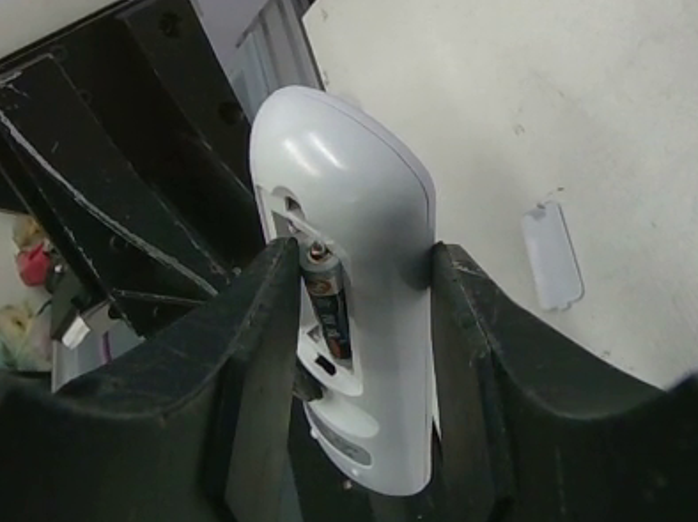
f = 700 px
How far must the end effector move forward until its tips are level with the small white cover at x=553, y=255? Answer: About 13.3 cm.
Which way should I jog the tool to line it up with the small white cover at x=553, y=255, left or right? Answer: right
